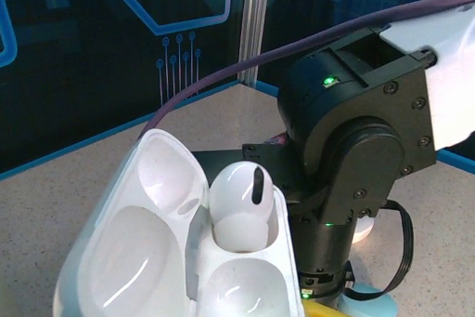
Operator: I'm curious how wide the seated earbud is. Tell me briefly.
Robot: 0.6 inches, roughly.
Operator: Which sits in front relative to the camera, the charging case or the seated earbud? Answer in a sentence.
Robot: It looks like the charging case is nearer.
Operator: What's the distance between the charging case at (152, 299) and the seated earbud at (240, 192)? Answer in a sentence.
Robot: It comes to 1.2 inches.
